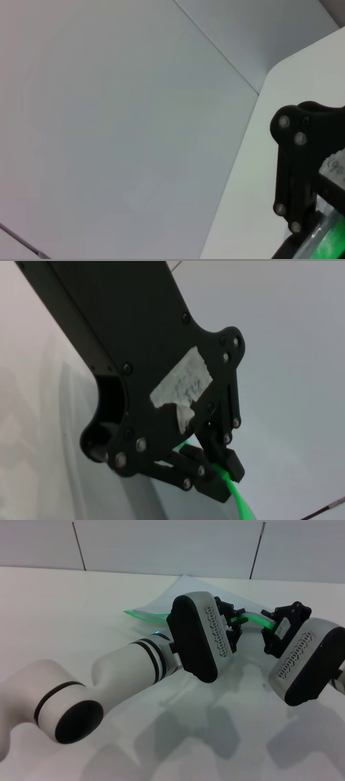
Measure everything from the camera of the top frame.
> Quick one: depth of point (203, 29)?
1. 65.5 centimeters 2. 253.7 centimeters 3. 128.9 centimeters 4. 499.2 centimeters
1. 65.5 centimeters
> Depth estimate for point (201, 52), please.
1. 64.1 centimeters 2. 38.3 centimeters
1. 64.1 centimeters
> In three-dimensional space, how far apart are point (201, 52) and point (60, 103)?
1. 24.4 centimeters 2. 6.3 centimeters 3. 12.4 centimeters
1. 24.4 centimeters
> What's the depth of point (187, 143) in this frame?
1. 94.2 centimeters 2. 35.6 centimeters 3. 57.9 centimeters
3. 57.9 centimeters
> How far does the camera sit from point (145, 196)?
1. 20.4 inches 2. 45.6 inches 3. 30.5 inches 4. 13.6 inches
1. 20.4 inches
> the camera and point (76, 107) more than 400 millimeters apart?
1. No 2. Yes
2. Yes
